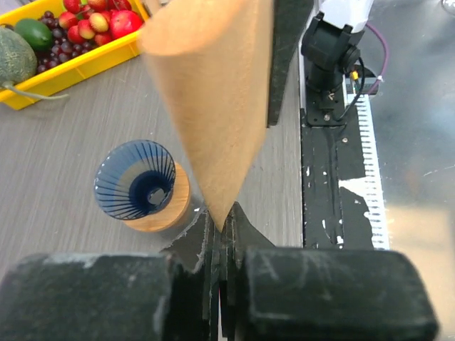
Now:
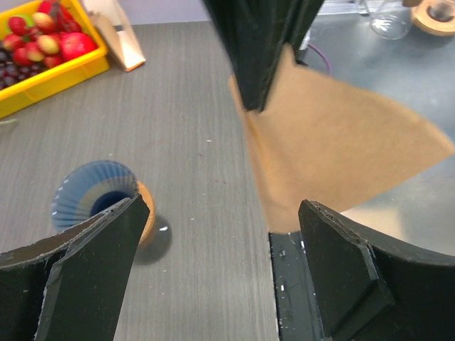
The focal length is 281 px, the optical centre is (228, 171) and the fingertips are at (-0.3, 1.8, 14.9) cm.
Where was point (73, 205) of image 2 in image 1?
[113, 181]
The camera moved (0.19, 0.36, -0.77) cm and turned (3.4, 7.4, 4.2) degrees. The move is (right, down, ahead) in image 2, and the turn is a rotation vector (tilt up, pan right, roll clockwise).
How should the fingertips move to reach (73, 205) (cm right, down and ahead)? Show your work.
In image 1: (113, 181)
Lens distortion: small
Without the rotation = (113, 181) rotated by (-3.4, -7.4, -4.2) degrees = (69, 209)
Disparity in x = 69 - 73 = -4 px, too small to triangulate
Estimated depth ≈ 31.8 cm
Right of the camera ≈ -17.7 cm
Down from the camera ≈ 3.9 cm
Offset = (right, down, depth) - fingertips = (-17.7, 3.9, 31.8) - (-0.3, 1.8, 14.9) = (-17.4, 2.1, 16.9) cm
Between the fingers? no
